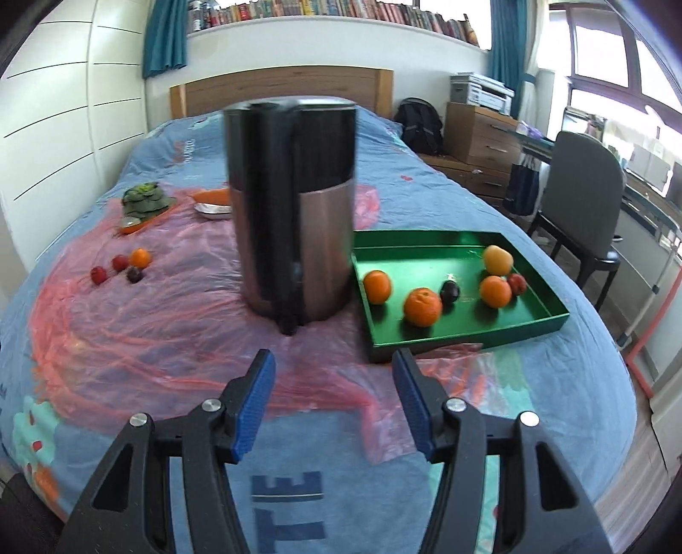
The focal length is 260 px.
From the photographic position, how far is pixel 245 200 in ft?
0.504

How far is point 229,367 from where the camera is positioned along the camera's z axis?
0.236 m

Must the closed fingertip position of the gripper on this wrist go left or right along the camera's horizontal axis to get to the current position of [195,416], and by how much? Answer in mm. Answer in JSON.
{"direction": "left", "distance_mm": 45}

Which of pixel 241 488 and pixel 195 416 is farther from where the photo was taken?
pixel 241 488

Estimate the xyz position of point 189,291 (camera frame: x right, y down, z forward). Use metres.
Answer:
(-0.199, 0.008, 0.324)

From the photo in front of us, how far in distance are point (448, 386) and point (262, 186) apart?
0.753 ft

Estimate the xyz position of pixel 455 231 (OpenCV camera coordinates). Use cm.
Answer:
(21.0, -9.4, 41.4)

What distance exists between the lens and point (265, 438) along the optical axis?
0.191 meters

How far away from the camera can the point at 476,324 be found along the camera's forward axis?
0.294 meters

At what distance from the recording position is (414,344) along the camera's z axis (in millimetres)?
241

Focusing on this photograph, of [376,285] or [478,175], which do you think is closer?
[376,285]

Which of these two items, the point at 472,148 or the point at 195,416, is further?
the point at 472,148

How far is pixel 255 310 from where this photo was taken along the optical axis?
31.0cm

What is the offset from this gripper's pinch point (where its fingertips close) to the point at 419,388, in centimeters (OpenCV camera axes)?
(2.8, -0.1, -4.8)

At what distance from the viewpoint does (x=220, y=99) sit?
1340 mm

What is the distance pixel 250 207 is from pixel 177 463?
8.72 inches

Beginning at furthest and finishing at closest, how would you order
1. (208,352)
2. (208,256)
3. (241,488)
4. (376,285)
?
(208,256) > (376,285) > (208,352) > (241,488)

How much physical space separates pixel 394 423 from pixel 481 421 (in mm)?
157

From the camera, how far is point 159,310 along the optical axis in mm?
294

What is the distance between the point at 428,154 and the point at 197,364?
1.802 m

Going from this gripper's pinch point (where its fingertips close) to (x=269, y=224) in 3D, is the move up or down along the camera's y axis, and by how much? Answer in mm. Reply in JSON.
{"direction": "up", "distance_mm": 76}

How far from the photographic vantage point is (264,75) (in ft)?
4.199

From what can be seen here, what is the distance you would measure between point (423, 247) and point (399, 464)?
0.343m

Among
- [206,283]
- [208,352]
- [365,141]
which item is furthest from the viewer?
[365,141]

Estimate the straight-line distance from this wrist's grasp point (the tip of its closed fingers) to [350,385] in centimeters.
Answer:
10.3

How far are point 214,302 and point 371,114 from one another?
1.494 meters

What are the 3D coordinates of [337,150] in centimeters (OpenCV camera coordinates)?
(0.3, -11.5, 20.1)
